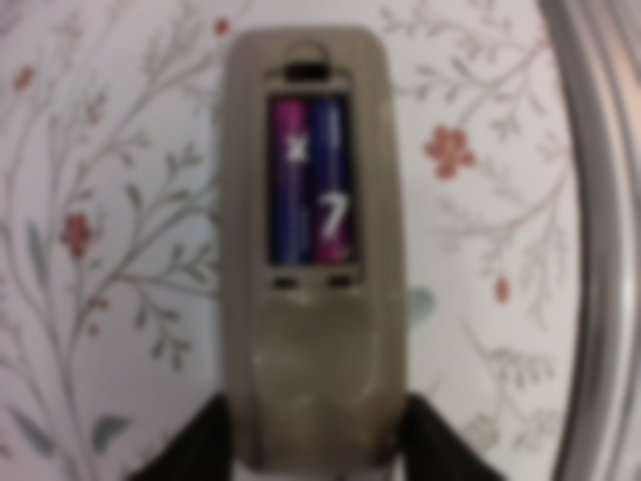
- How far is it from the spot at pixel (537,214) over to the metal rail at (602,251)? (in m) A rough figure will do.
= 0.04
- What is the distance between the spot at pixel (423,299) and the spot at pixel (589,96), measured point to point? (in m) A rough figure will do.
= 0.12
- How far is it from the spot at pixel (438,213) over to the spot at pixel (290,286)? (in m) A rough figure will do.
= 0.05
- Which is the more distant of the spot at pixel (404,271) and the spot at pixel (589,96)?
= spot at pixel (589,96)
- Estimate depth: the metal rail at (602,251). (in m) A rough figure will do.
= 0.11
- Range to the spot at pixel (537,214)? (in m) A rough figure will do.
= 0.10
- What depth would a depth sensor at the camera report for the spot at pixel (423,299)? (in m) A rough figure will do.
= 0.10
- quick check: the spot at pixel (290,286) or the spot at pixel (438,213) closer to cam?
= spot at pixel (290,286)
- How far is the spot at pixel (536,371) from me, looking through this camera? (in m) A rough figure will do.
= 0.10
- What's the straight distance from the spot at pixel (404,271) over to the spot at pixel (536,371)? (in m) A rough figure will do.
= 0.07
